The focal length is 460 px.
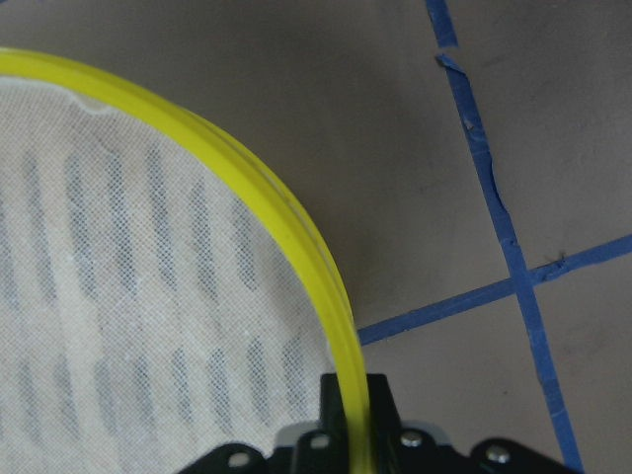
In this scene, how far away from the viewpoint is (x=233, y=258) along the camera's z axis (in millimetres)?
157

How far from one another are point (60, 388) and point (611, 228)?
27.6 cm

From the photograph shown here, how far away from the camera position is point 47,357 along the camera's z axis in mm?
162

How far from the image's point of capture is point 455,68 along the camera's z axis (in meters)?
0.240

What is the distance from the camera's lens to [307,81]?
0.240 metres

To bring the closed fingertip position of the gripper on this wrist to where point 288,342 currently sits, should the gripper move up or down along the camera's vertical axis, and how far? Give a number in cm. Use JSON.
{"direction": "up", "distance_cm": 2.1}

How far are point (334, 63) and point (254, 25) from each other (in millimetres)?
45

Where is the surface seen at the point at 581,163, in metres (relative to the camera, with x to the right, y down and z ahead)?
(0.142, -0.040, 0.248)

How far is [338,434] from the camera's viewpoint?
0.395ft

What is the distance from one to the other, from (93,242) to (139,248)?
1.6cm

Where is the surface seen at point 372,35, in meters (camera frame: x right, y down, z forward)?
(0.028, -0.104, 0.237)

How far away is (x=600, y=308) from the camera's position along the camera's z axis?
0.260 metres

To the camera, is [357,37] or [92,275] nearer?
[92,275]

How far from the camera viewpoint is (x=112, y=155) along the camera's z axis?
150 mm

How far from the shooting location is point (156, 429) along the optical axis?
0.166 meters

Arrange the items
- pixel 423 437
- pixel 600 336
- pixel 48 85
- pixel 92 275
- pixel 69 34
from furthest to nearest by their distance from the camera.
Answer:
pixel 600 336 > pixel 69 34 > pixel 92 275 > pixel 48 85 > pixel 423 437

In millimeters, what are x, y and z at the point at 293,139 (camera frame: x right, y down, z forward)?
(-13, -52, 245)

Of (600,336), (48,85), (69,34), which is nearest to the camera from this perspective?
(48,85)

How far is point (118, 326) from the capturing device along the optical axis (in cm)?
16.1

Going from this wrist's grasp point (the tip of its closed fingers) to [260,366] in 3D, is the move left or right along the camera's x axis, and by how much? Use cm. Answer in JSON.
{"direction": "left", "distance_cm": 3.2}

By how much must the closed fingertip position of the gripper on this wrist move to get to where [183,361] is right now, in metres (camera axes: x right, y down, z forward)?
(-0.060, -0.013, 0.003)

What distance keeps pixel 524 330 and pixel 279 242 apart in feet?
0.638

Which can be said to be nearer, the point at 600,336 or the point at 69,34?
the point at 69,34

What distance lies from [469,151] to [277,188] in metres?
0.151

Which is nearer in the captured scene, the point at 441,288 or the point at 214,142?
the point at 214,142

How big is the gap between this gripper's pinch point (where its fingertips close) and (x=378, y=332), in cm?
10.3

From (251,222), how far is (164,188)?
0.031m
